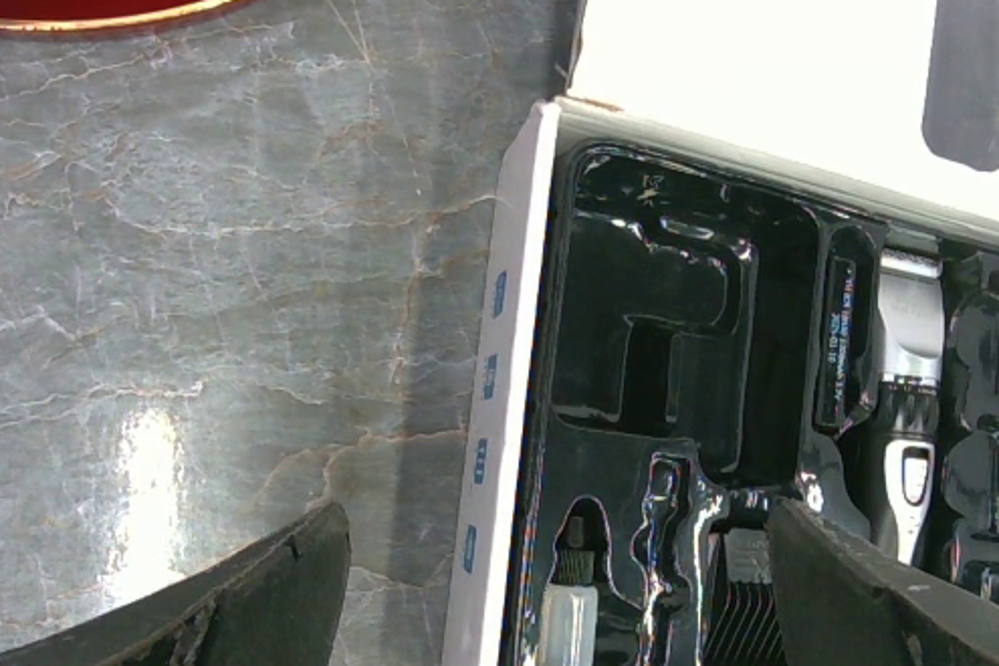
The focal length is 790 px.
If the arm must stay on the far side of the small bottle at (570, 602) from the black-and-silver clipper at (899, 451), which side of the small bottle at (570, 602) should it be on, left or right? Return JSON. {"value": "left"}
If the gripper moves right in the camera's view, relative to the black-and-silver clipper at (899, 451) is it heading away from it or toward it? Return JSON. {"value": "toward it"}
